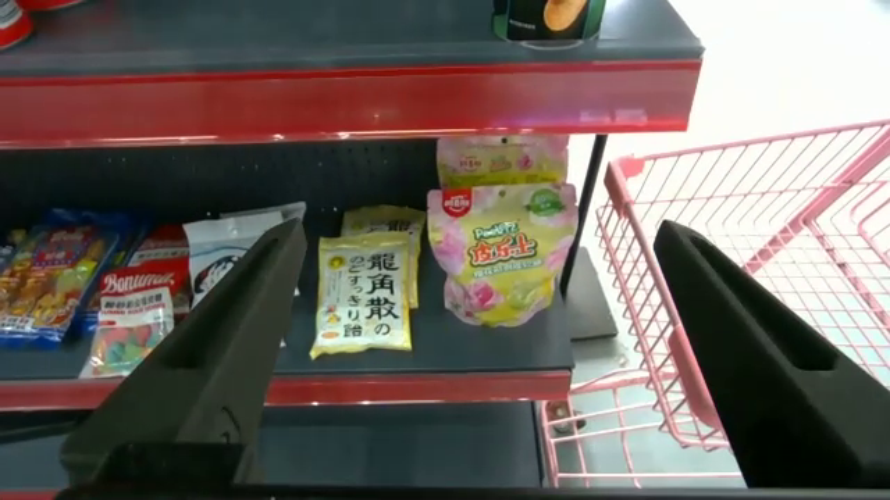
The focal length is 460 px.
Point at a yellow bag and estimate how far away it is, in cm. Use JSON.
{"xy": [365, 295], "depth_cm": 62.6}
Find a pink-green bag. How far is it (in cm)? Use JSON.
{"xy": [504, 243], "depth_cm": 53.0}
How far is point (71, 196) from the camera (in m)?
0.737
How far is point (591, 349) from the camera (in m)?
1.184
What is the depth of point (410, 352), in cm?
59.7
